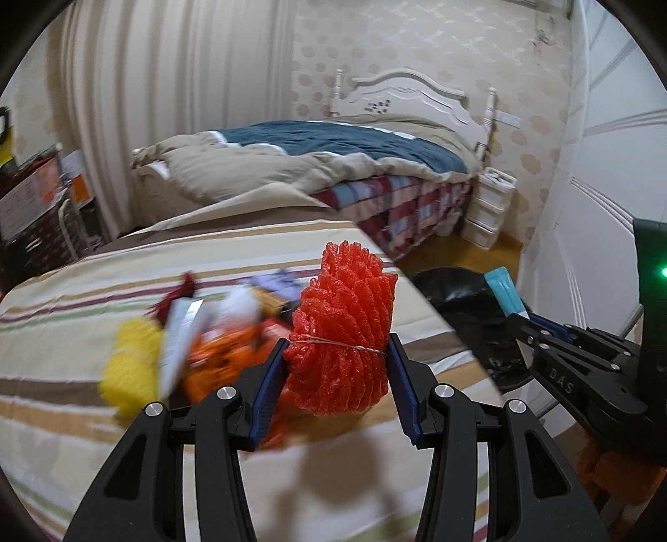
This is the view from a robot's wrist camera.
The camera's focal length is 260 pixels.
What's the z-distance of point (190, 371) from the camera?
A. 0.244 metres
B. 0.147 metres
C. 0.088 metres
B. 0.147 metres
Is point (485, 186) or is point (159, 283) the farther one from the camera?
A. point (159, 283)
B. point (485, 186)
B. point (485, 186)
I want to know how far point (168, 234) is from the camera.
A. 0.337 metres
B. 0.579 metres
A. 0.337 metres
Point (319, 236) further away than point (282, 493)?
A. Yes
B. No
A. Yes
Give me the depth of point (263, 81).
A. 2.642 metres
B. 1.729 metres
B. 1.729 metres
